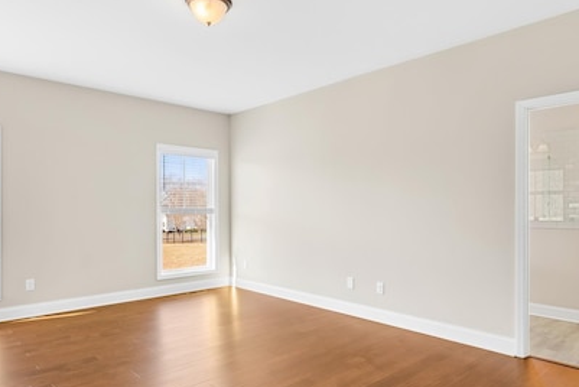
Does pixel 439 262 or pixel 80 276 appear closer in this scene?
pixel 439 262

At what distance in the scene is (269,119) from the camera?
19.2 ft

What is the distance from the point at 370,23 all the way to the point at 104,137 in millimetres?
3624

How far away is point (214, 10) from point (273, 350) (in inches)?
107

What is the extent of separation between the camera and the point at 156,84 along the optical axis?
5022 millimetres

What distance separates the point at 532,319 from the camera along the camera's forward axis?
4372mm

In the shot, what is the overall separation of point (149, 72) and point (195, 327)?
2.79 meters

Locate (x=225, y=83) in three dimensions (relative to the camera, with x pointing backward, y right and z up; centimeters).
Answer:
(-491, -74, 129)

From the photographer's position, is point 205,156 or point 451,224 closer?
point 451,224

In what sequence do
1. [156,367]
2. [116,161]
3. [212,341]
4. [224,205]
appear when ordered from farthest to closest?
[224,205]
[116,161]
[212,341]
[156,367]

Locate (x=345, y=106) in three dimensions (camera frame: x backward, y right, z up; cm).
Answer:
(-479, 67, 100)

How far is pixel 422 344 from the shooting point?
3558 mm

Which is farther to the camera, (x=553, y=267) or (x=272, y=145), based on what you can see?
(x=272, y=145)

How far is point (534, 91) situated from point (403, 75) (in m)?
1.30

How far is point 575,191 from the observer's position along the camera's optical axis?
16.4 ft

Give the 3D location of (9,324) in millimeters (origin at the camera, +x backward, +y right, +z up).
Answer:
(-4324, -2965, -1398)

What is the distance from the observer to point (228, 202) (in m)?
6.50

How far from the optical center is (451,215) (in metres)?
3.74

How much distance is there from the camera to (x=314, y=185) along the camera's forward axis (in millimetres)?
5165

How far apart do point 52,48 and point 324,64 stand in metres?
2.58

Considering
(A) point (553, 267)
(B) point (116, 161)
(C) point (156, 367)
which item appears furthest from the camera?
(B) point (116, 161)

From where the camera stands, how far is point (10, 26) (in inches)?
136

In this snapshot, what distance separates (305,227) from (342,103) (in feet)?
5.32
